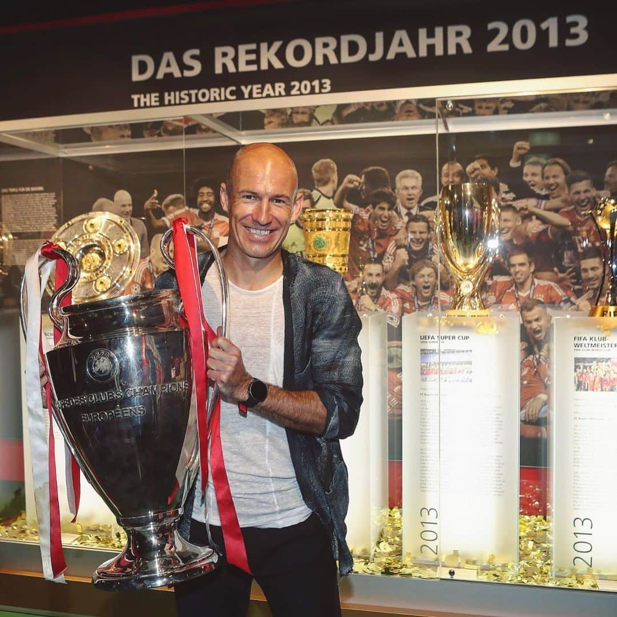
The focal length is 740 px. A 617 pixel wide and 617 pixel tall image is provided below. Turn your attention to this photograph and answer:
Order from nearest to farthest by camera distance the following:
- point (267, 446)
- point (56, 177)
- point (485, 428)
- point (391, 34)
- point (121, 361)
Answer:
1. point (121, 361)
2. point (267, 446)
3. point (485, 428)
4. point (56, 177)
5. point (391, 34)

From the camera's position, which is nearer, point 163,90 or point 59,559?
point 59,559

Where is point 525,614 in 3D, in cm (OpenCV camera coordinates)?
(64, 91, 219)

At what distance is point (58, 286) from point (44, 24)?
287 centimetres

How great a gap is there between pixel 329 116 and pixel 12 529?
187 centimetres

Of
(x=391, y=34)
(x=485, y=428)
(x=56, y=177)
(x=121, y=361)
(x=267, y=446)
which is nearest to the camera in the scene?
(x=121, y=361)

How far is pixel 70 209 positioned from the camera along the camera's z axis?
104 inches

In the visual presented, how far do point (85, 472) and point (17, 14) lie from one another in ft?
10.2

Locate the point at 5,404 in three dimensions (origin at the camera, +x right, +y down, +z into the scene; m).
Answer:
(-1.12, 0.36, 2.72)

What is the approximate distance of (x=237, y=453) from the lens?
1.45 metres

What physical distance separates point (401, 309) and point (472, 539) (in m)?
0.74

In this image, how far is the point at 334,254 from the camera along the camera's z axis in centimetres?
232

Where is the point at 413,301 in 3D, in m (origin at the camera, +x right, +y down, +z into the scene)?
(0.33, -0.02, 2.33)

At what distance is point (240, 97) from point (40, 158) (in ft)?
3.59

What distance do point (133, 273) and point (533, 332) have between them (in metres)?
1.34

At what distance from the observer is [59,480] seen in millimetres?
2629

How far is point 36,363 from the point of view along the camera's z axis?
4.37ft

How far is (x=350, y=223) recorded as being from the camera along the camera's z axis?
233cm

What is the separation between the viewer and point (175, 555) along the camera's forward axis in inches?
49.7

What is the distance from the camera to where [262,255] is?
1459mm

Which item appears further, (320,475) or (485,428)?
(485,428)

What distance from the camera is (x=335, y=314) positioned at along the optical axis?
4.92 feet

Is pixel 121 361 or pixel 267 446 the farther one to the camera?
pixel 267 446
